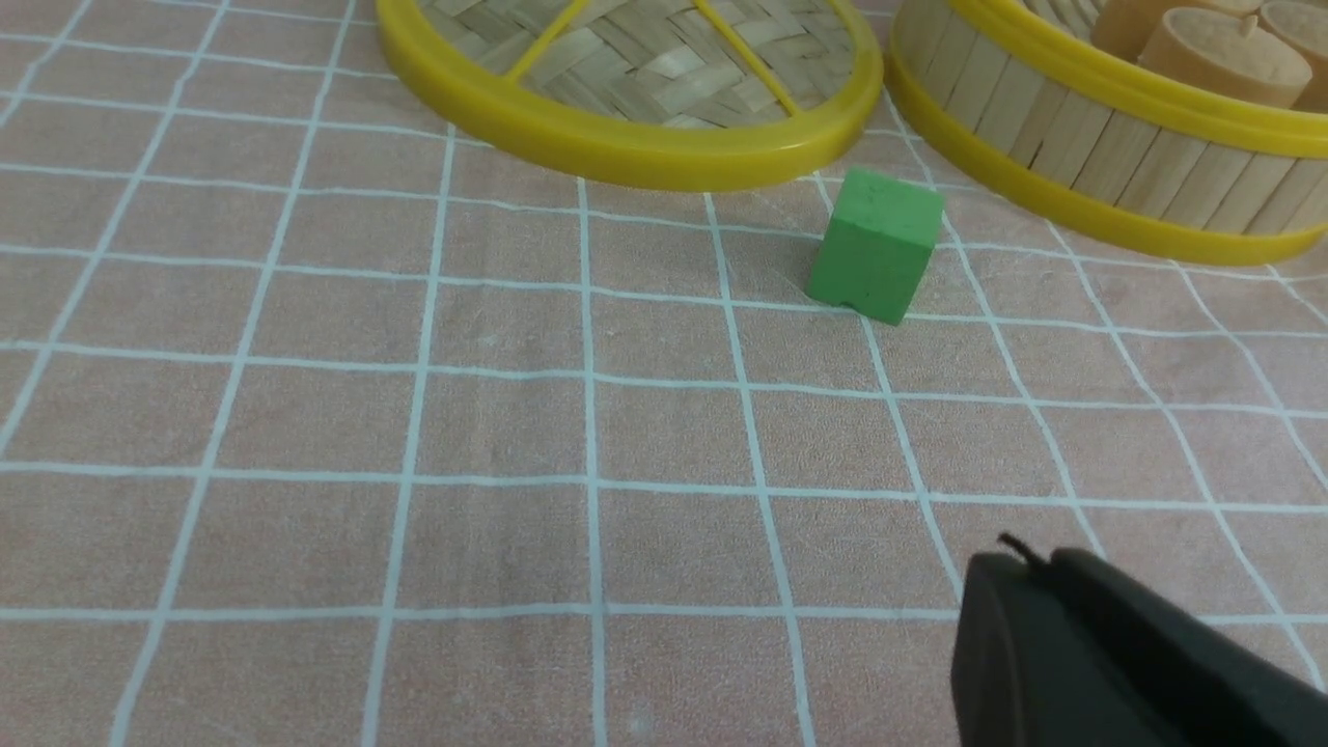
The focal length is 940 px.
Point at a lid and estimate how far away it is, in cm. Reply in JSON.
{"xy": [632, 145], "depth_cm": 33.8}
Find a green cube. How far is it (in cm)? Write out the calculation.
Pixel: (878, 247)
Opposite edges: (854, 310), (901, 181)
Apparent span = sqrt((901 - 854)^2 + (310 - 181)^2) = 137 px
Real span ≈ 4.6 cm
Depth = focal length * real span / apparent span = 940 * 4.6 / 137 = 31.6 cm
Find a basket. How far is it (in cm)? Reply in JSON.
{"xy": [1100, 156], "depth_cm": 36.3}
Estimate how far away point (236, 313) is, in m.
0.267
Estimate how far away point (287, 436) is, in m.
0.241
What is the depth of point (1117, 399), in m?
0.315
